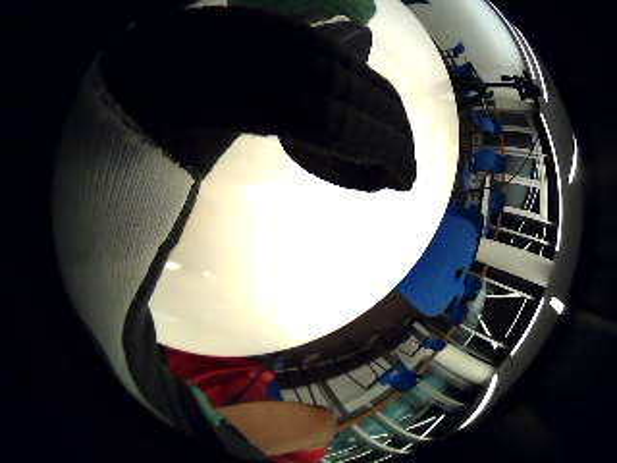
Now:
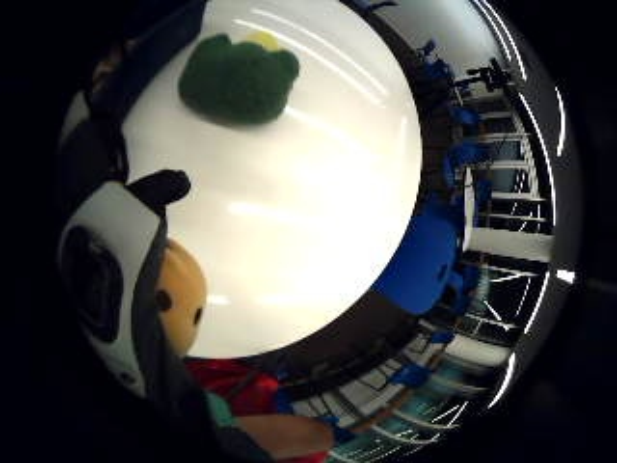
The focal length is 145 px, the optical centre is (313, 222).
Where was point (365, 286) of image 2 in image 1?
[401, 277]
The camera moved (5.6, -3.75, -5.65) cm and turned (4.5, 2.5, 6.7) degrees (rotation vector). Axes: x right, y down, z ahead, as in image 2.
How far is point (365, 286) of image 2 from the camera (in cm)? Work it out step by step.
In image 1: (401, 277)
Lens distortion: too large to triangulate
Estimated depth ≈ 30.3 cm
